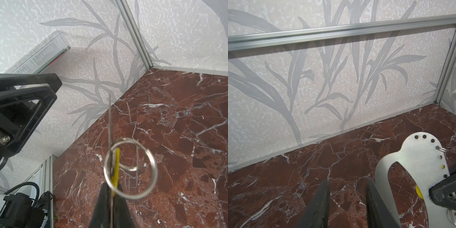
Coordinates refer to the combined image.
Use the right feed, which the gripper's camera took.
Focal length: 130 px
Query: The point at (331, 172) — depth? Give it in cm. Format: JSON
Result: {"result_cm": 45.2}
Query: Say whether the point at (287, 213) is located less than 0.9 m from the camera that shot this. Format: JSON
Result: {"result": true}
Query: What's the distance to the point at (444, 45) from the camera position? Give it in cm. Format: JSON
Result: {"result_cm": 60.0}
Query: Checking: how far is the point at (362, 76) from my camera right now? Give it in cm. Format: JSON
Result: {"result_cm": 54.3}
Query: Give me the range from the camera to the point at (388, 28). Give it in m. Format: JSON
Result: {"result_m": 0.446}
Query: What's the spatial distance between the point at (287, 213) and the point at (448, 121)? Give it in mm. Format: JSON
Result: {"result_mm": 732}
